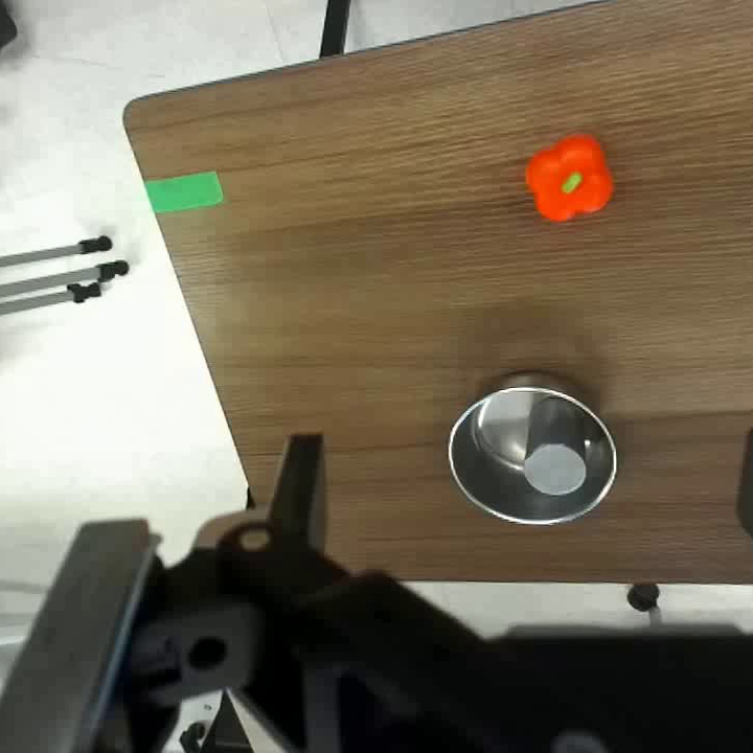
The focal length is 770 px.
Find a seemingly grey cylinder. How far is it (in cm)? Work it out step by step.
Position in the image: (531, 451)
Edges: (478, 504), (589, 406)
Span in pixels = sqrt((589 - 478)**2 + (504 - 406)**2) = 148 px
Real span ~ 11.2 cm
Distance from the camera = focal length * real span / span in pixels = 770 * 11.2 / 148 = 58.3 cm
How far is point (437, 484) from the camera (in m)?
0.652
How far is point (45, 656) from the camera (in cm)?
8.9
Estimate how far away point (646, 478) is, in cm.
60.5
